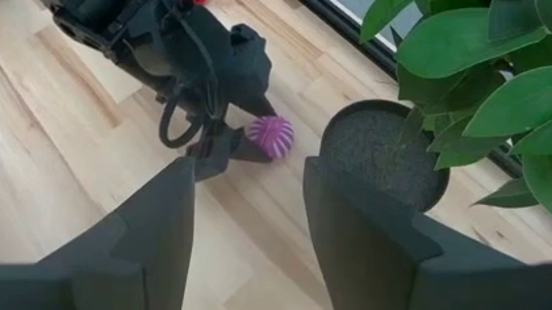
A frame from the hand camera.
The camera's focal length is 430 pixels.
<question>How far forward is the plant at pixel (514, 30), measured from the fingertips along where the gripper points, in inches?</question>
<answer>1.6 inches ahead.</answer>
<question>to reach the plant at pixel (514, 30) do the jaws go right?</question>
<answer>Yes</answer>
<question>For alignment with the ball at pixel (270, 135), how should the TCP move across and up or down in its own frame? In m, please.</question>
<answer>Aligning the claw with the ball at pixel (270, 135) in the gripper frame takes 0.052 meters to the right and 0.156 meters down.</answer>
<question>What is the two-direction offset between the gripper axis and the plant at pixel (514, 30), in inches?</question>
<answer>Move 3.4 inches to the right and 1.1 inches up.</answer>
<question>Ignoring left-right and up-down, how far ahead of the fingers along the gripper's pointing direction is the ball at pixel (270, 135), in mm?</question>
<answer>Around 344 millimeters to go.</answer>
